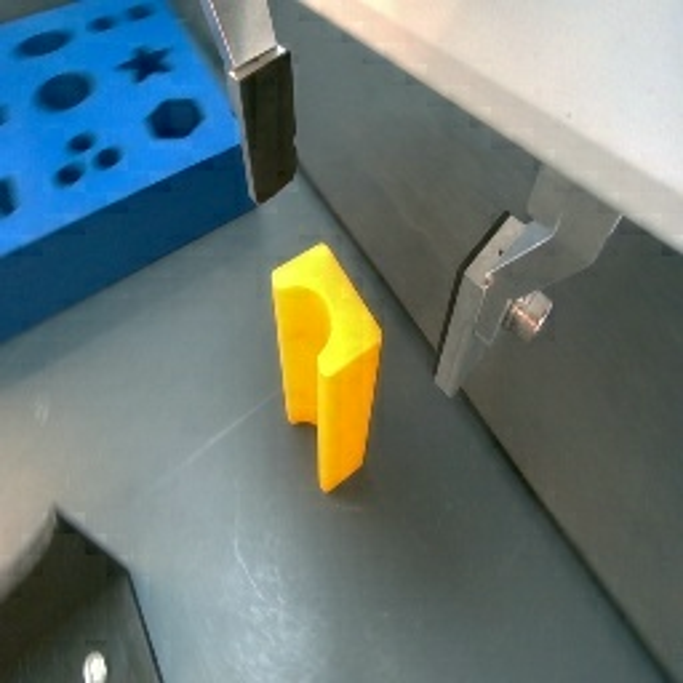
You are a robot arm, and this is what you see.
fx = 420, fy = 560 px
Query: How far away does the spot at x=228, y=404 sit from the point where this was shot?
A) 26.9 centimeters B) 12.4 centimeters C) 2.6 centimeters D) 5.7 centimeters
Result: A
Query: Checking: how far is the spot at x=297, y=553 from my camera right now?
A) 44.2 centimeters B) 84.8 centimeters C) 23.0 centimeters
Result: C
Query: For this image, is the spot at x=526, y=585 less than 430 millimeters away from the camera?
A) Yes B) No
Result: A
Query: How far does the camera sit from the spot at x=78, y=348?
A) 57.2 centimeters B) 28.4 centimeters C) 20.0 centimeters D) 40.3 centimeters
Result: B
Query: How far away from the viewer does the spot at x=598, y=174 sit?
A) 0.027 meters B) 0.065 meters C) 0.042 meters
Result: B
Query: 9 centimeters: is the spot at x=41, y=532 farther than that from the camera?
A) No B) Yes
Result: B
